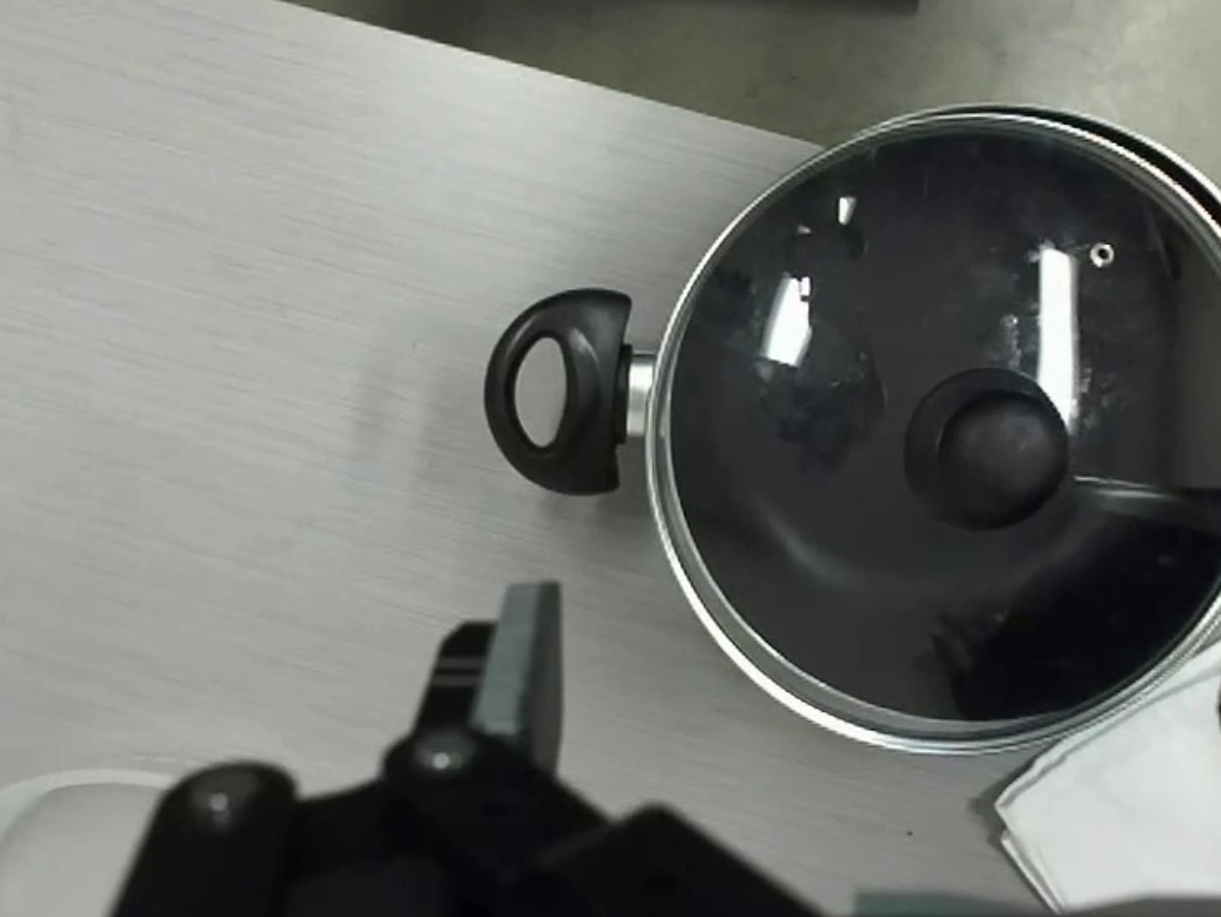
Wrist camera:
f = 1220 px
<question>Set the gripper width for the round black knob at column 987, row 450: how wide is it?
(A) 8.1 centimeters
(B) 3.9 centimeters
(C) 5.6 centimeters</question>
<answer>(C)</answer>
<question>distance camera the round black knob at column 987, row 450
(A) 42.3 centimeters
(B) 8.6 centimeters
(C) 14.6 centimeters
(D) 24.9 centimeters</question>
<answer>(A)</answer>
